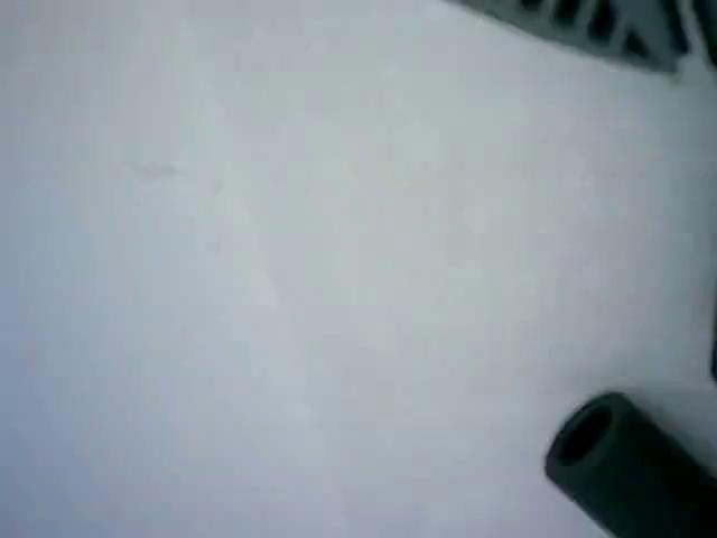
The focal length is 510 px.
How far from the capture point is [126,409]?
17.7 centimetres

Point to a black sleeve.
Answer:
[627,464]

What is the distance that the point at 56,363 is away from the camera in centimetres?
18.6
